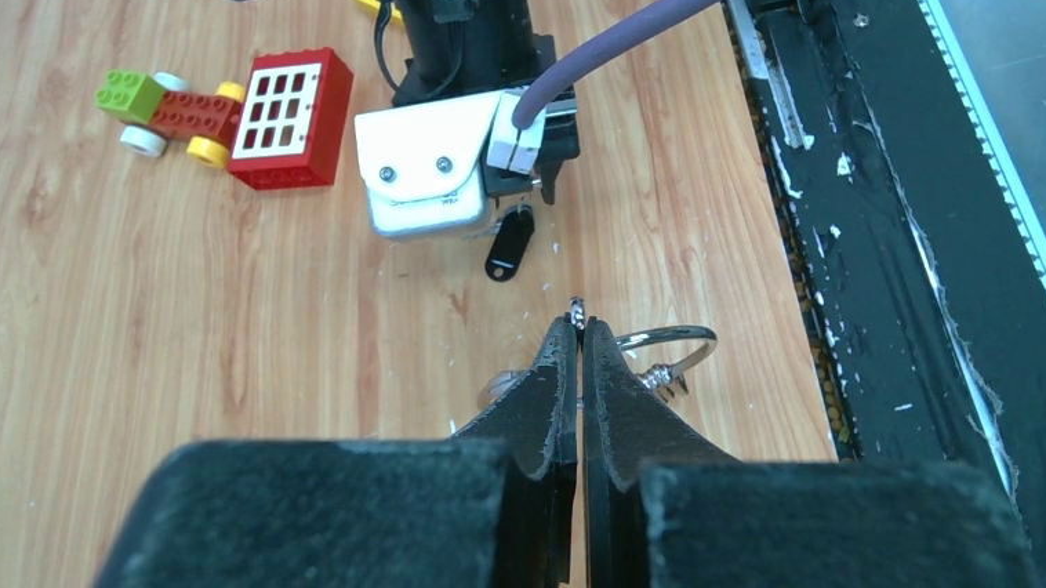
For a two-finger grasp, how wide is the red block @ (286, 149) (mm)?
67mm

Distance of the red block @ (286, 149) from the lens (mm)?
403mm

How long do you think the red block @ (286, 149) is (mm)?
101mm

